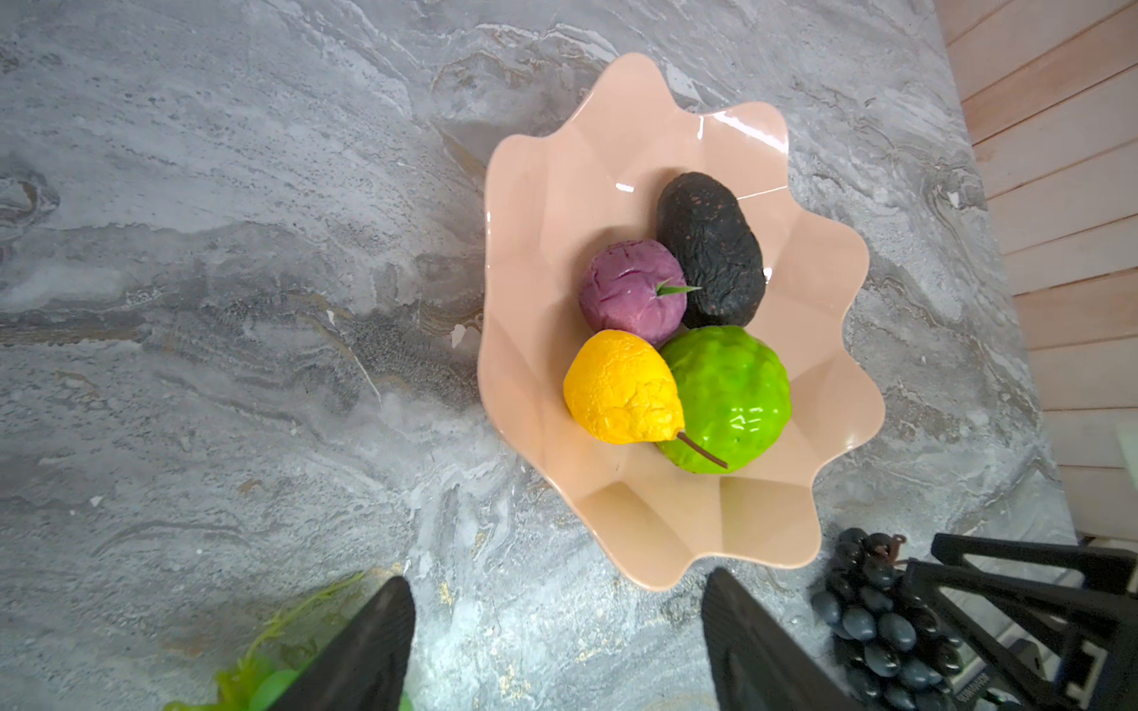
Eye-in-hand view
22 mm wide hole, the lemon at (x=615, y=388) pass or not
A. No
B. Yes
A. No
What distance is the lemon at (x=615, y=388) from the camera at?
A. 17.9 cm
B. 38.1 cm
A. 17.9 cm
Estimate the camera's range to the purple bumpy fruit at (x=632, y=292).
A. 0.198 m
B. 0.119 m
A. 0.198 m
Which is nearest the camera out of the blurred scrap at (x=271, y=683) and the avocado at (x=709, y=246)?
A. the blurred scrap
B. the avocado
A. the blurred scrap
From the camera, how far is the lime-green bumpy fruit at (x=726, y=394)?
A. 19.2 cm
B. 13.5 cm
A. 19.2 cm
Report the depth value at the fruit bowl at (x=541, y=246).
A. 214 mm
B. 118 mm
A. 214 mm
